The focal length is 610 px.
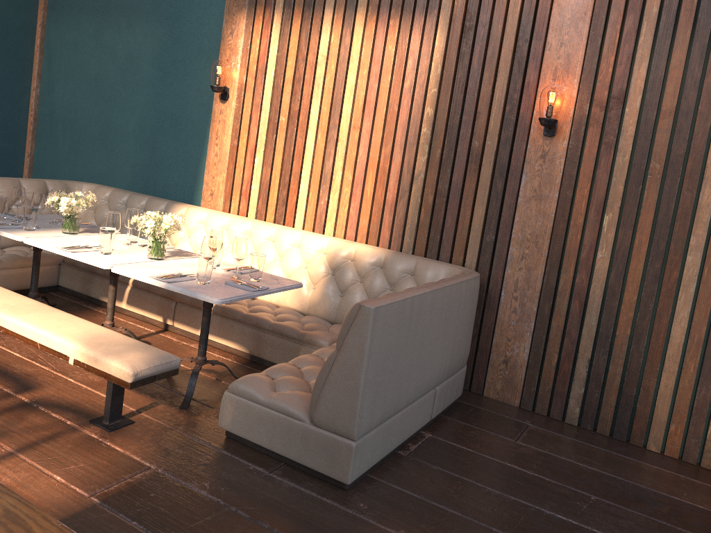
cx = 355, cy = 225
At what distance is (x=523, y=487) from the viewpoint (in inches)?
119

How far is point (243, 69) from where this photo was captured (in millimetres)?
5134

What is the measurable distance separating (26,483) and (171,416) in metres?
0.84

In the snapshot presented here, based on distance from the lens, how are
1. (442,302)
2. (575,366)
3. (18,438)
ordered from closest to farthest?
(18,438)
(442,302)
(575,366)

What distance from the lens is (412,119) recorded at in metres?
4.40

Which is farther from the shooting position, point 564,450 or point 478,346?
point 478,346

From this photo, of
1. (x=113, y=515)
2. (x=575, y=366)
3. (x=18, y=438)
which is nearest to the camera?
(x=113, y=515)

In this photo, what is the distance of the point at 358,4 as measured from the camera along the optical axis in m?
4.59

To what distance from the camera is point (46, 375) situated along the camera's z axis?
3.47 metres

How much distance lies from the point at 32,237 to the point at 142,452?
182cm

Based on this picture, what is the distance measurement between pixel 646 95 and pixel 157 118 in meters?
4.13

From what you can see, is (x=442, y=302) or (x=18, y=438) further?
(x=442, y=302)

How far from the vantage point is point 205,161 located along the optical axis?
5.45 m

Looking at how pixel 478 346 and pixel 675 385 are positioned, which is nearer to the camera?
pixel 675 385

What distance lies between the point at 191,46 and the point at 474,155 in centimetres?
286

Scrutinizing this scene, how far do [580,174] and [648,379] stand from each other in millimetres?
1300

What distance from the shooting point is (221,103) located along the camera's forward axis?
528 centimetres

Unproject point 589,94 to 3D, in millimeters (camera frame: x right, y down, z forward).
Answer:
(1454, -809, 3813)

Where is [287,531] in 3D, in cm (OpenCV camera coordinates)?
(-26, 119, 239)

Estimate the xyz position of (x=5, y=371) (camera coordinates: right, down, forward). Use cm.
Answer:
(-197, 82, 345)

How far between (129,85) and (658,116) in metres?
4.61

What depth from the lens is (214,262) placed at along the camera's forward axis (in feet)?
12.5

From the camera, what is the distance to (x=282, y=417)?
2858 millimetres
